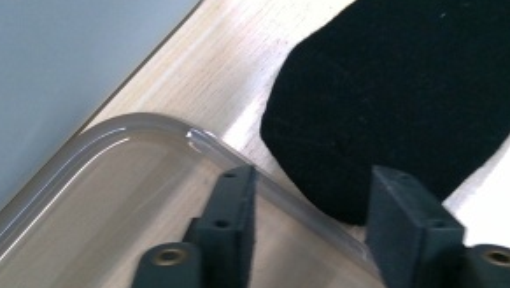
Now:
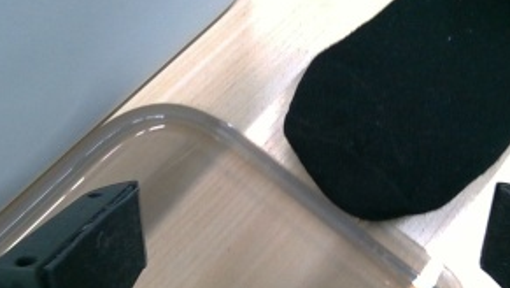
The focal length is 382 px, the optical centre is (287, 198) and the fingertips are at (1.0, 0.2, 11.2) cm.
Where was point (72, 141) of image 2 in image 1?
[42, 160]
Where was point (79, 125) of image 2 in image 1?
[47, 143]
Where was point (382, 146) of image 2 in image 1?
[368, 143]
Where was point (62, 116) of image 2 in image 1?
[24, 137]
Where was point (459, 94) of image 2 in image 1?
[455, 77]
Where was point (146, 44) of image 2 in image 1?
[112, 55]
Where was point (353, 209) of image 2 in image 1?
[338, 214]
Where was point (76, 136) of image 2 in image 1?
[45, 154]
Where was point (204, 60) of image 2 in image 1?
[177, 61]
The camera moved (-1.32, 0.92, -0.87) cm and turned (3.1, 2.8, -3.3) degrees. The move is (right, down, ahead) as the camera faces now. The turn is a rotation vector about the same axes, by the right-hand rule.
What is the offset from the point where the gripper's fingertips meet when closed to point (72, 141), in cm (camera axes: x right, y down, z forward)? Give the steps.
Match in image 1: (42, 160)
Lens distortion: small
With the camera's turn undone = (42, 160) rotated by (-3.1, -2.8, 3.3) degrees = (18, 165)
Parallax in x = 18 - 72 = -54 px
Pixels from centre = 18 - 287 = -269 px
Depth = (focal length × move right - pixels from centre × move ahead) / parallax = (382 × (-1.32) - (-269) × (-0.87)) / (-54) = (-504.24 - 234.03) / (-54) = -738.27 / (-54) = 13.7 cm
Right of the camera = (x - centre x) × depth / focal length = (72 - 287) × 13.7 / 382 = -7.7 cm
Down from the camera = (y - centre y) × depth / focal length = (141 - 198) × 13.7 / 382 = -2.0 cm
From the fingertips = (right, down, depth) - fingertips = (-7.7, -2.0, 13.7) - (1.0, 0.2, 11.2) = (-8.7, -2.2, 2.5) cm
Would closing now pinch that exact spot? no
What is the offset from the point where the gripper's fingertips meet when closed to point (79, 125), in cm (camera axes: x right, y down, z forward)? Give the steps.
Match in image 1: (47, 143)
Lens distortion: small
With the camera's turn undone = (47, 143) rotated by (-3.1, -2.8, 3.3) degrees = (25, 148)
Parallax in x = 25 - 79 = -54 px
Pixels from centre = 25 - 287 = -262 px
Depth = (focal length × move right - pixels from centre × move ahead) / parallax = (382 × (-1.32) - (-262) × (-0.87)) / (-54) = (-504.24 - 227.94) / (-54) = -732.18 / (-54) = 13.6 cm
Right of the camera = (x - centre x) × depth / focal length = (79 - 287) × 13.6 / 382 = -7.4 cm
Down from the camera = (y - centre y) × depth / focal length = (125 - 198) × 13.6 / 382 = -2.6 cm
From the fingertips = (right, down, depth) - fingertips = (-7.4, -2.6, 13.6) - (1.0, 0.2, 11.2) = (-8.4, -2.8, 2.4) cm
Would closing now pinch that exact spot? no
